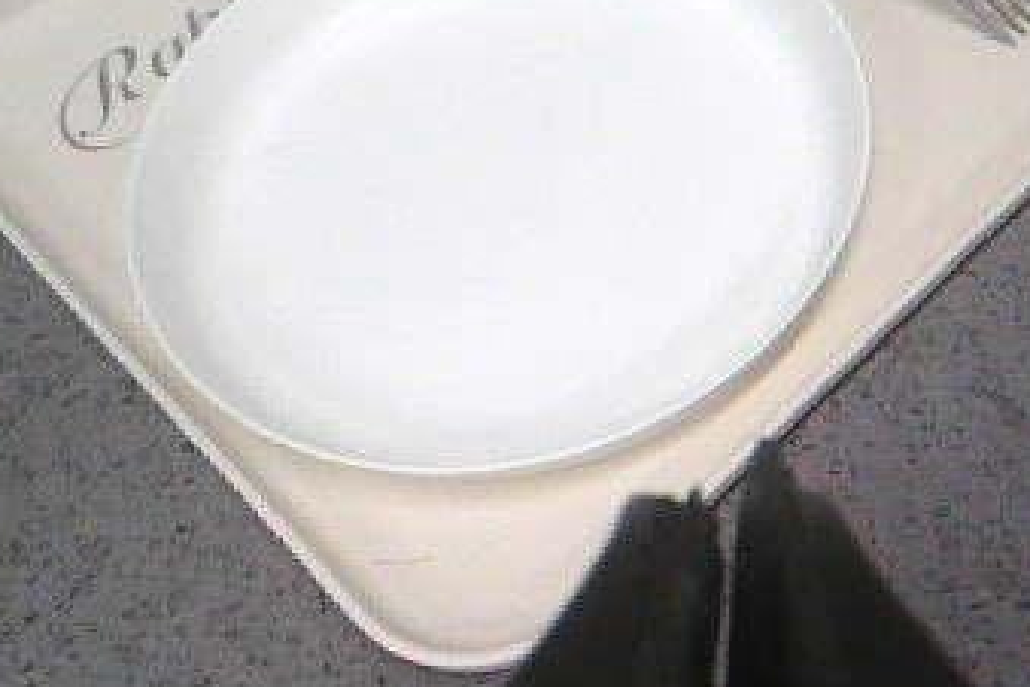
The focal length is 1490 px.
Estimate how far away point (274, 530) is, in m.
0.321
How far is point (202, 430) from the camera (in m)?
0.339
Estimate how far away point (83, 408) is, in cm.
35.8
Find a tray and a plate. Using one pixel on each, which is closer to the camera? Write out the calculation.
Tray: pixel (31, 83), depth: about 41.9 cm
Plate: pixel (502, 174), depth: about 38.1 cm
Compare the depths: 38.1 < 41.9
Closer: plate
